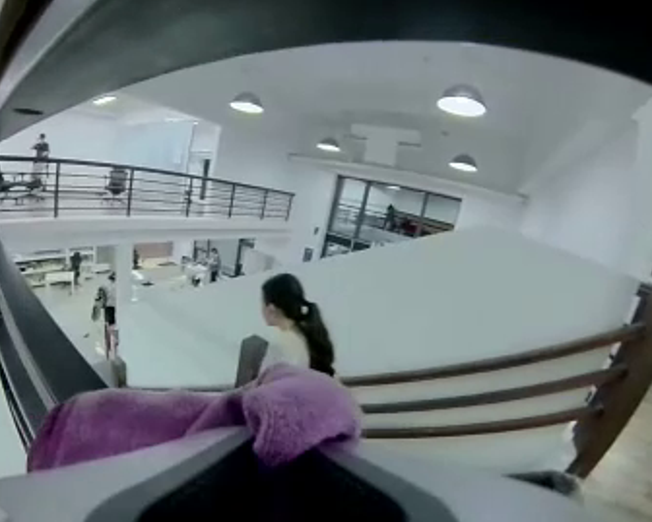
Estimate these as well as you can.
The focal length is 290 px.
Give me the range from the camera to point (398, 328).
1.49 metres.
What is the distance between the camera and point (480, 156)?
The camera is 5.84 metres from point (480, 156).
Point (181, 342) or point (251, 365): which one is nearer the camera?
The nearer one is point (251, 365).
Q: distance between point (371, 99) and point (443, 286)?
approx 5.33 metres
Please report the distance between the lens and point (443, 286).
1.39 metres from the camera.
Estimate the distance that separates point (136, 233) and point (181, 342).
It comes to 2.96 metres.
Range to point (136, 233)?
Point (136, 233) sits about 4.25 metres away.
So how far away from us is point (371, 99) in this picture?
5.54 metres from the camera.
